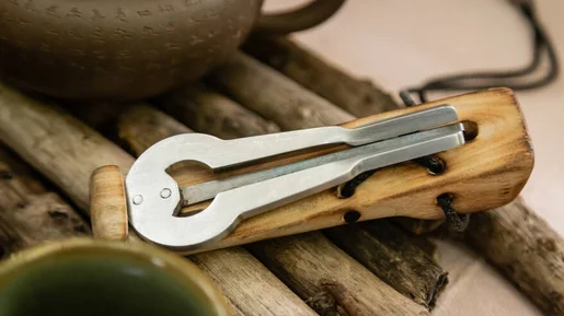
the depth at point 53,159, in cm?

~31.1 cm

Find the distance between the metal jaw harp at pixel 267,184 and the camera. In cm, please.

~28.3 cm

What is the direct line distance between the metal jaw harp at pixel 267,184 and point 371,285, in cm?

~3.9 cm

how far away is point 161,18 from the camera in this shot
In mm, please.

~296 mm

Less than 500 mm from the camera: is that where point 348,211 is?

yep

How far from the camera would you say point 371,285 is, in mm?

~289 mm

